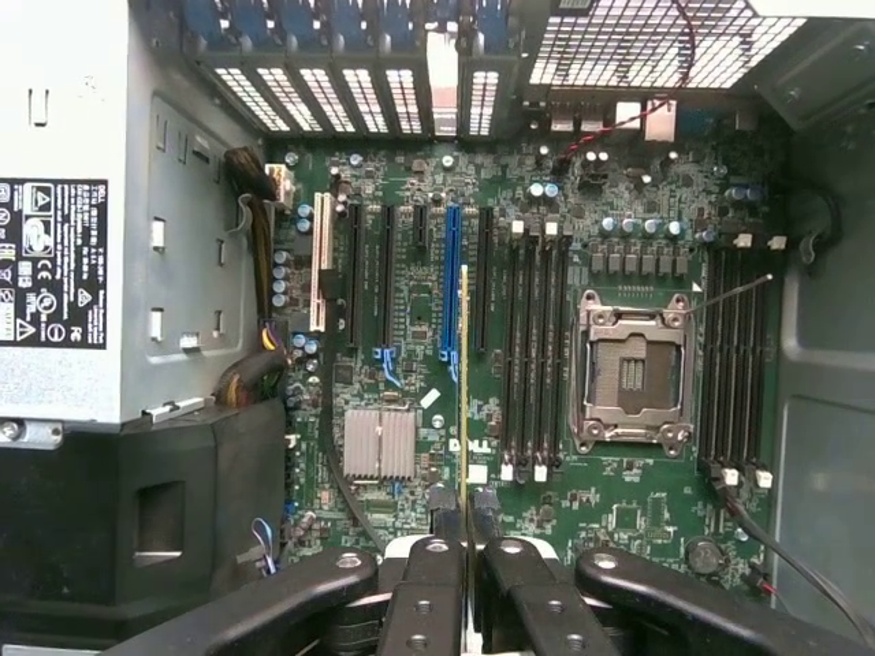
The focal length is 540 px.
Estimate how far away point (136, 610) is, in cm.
21.1
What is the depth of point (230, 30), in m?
0.23
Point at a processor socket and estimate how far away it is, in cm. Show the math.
Position in the image: (633, 362)
Opposite edges: (631, 442), (635, 309)
Size in pixels = sqrt((635 - 631)**2 + (442 - 309)**2) = 133 px
Actual size ~ 8.3 cm
Distance = focal length * actual size / size in pixels = 540 * 8.3 / 133 = 33.7 cm
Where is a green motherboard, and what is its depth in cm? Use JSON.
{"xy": [633, 226], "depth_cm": 33.6}
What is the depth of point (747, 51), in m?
0.25
